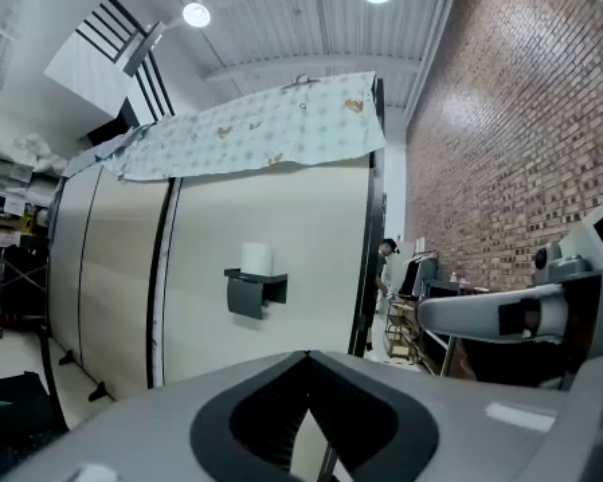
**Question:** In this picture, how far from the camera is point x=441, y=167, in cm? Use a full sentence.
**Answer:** Looking through the camera, point x=441, y=167 is about 313 cm away.

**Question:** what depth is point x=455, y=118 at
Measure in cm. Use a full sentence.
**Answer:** In this image, the depth of point x=455, y=118 is roughly 253 cm.

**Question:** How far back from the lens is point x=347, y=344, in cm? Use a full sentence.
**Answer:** The estimated depth of point x=347, y=344 from the camera is 53 cm.

